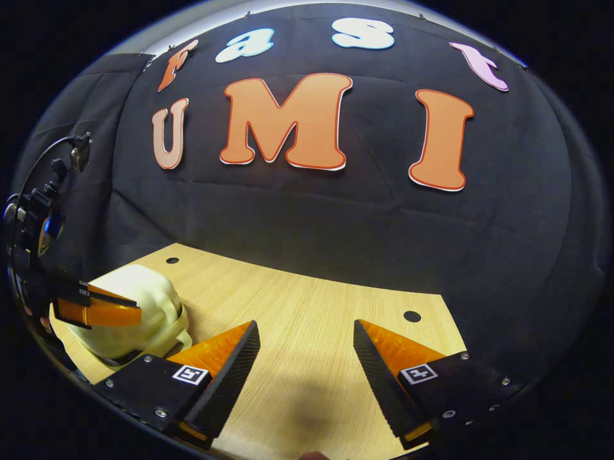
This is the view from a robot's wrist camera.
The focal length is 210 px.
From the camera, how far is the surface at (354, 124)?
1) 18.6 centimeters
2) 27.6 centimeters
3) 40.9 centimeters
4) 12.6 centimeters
3
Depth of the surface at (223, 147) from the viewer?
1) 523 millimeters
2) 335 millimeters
1
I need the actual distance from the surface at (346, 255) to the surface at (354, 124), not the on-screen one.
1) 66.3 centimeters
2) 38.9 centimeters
2
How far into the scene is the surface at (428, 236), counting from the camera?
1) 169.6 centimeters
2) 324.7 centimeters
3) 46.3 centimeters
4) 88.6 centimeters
3
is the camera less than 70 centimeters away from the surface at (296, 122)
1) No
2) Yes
2
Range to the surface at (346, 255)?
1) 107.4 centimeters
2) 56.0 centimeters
2
